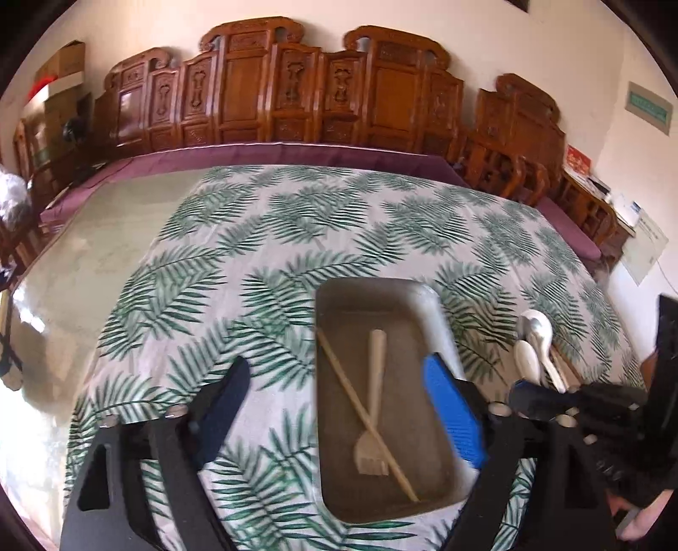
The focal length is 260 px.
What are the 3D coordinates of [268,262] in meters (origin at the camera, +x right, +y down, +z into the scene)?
(-0.091, -0.034, 0.330)

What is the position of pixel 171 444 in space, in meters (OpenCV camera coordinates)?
(-0.049, 0.046, 0.055)

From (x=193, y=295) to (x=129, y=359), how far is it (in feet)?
0.36

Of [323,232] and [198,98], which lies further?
[198,98]

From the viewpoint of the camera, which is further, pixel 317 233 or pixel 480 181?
pixel 480 181

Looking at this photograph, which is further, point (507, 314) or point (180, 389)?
point (507, 314)

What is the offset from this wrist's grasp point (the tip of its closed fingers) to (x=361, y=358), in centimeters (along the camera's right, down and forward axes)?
(2.3, 3.4, 11.9)

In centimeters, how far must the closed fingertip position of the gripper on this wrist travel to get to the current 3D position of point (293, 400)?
11.3

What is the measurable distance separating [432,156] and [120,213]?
1239 millimetres

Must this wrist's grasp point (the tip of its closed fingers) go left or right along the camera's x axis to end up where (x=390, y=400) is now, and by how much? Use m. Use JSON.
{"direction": "right", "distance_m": 0.048}

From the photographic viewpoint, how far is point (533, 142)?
1.00 metres

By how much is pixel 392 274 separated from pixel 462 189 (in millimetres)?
437

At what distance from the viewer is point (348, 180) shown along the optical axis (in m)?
0.52

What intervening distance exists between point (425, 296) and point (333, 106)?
1.10 m

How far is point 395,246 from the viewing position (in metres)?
0.38

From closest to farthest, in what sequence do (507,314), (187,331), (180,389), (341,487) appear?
(341,487)
(180,389)
(187,331)
(507,314)

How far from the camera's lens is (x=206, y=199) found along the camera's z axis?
0.43 meters

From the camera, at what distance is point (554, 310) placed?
330mm

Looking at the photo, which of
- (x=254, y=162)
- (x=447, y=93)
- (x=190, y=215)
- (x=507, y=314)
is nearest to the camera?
(x=507, y=314)

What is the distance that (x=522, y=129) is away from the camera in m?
0.97

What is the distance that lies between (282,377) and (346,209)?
31.2cm

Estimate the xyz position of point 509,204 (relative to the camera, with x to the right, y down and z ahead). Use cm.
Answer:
(48.8, -24.1, 60.1)

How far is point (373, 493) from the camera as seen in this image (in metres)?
0.16

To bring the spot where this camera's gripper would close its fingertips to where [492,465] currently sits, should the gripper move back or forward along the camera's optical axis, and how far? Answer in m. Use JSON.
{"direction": "back", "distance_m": 0.081}

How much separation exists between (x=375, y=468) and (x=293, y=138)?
1236mm

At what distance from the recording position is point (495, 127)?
39.03 inches

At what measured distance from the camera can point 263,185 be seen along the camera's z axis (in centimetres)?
47.6
